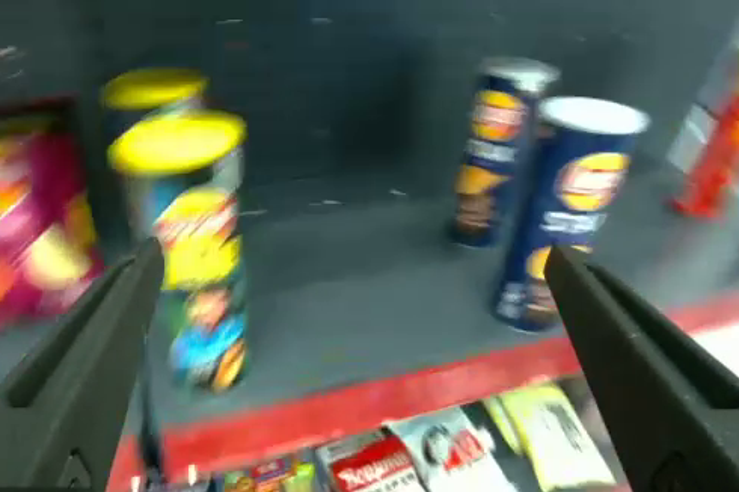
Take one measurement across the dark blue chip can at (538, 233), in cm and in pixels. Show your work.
Physical span ≈ 21.3 cm
Endpoints: (500, 318), (600, 100)
Apparent span = √((600 − 500)² + (318 − 100)²) = 240 px
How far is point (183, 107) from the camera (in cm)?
41.1
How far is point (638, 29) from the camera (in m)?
0.692
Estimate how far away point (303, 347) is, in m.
0.452
